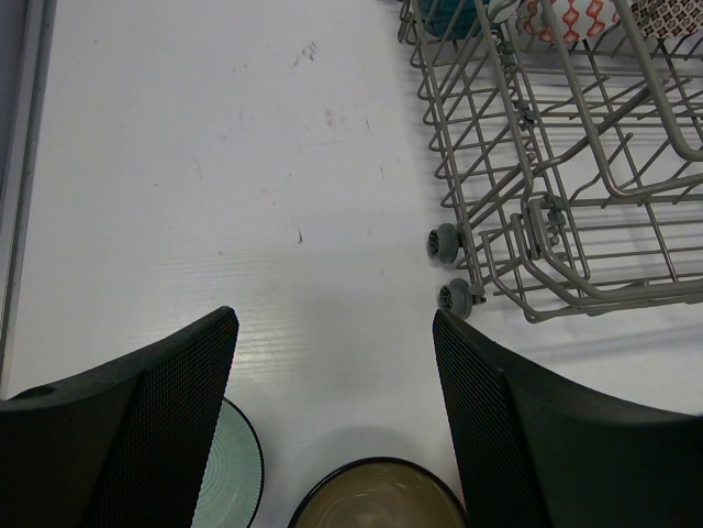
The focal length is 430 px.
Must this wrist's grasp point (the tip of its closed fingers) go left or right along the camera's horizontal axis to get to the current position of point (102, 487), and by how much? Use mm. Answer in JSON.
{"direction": "left", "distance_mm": 36}

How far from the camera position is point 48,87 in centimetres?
39.1

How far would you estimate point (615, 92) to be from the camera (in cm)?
50.1

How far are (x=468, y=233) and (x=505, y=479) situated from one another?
266 millimetres

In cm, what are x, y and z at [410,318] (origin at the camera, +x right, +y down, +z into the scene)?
(5.3, 4.5, 37.8)

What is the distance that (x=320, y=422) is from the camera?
33.7 centimetres

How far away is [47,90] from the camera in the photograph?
1.278 feet

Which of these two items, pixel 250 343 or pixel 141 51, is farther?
pixel 141 51

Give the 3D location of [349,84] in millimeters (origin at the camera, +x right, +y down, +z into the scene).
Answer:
(0, -192, 451)

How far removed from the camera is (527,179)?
0.835ft

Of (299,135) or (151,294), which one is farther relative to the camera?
(299,135)

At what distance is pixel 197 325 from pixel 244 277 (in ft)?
0.803

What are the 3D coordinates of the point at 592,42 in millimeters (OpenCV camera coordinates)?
(284, -262, 496)

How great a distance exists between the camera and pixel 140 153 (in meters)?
0.385

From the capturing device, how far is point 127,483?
0.260 feet

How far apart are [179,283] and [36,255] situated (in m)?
0.114

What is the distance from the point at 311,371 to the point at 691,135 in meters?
0.515

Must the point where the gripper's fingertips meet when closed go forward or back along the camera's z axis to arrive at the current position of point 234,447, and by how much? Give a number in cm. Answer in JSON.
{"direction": "forward", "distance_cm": 13.6}

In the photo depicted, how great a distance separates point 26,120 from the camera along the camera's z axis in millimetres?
384

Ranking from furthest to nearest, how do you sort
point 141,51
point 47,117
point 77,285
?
point 141,51 > point 47,117 > point 77,285

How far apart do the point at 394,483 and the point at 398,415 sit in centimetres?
6.3

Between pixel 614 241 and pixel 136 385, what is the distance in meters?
0.475

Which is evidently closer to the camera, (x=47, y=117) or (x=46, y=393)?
(x=46, y=393)

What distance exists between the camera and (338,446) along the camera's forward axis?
1.096 feet

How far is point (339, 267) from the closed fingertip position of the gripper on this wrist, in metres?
0.234

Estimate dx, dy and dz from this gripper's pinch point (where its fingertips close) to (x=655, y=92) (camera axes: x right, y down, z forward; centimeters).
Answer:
(13.5, -9.1, 3.0)

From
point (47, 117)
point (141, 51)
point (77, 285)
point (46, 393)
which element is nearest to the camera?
point (46, 393)
